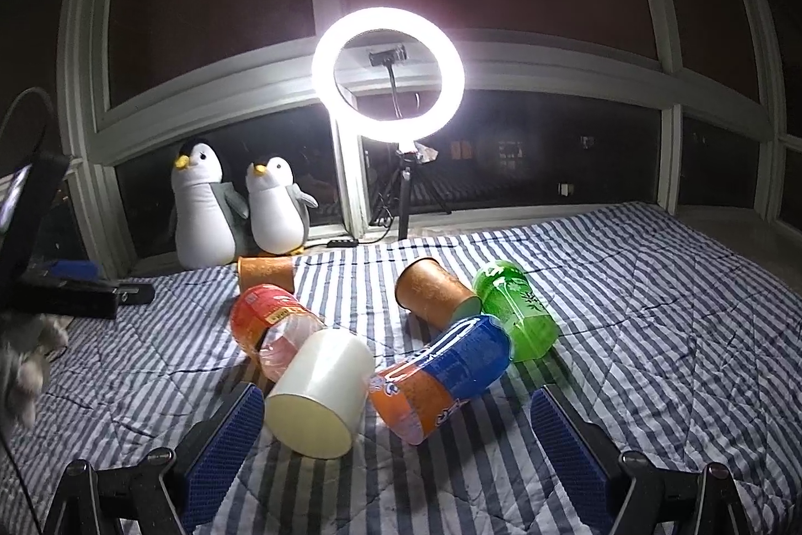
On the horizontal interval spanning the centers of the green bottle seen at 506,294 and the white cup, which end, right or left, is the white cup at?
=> left
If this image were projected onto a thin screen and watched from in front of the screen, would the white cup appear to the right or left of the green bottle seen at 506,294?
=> left
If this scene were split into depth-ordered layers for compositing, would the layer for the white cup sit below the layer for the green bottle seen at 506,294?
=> no
